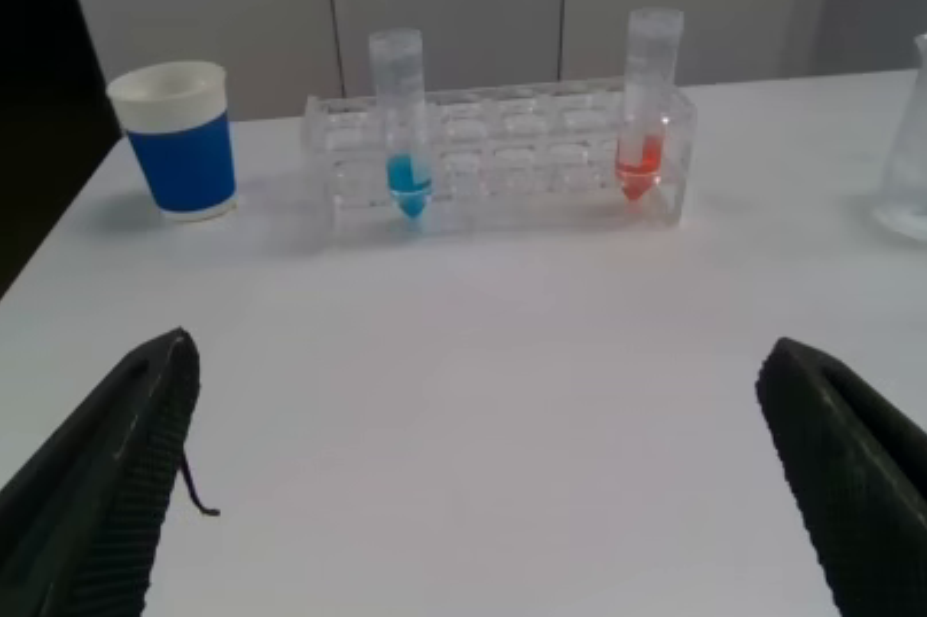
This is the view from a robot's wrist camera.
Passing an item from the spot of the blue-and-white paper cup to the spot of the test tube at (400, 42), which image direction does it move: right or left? right
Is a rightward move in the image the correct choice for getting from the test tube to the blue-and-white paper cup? no
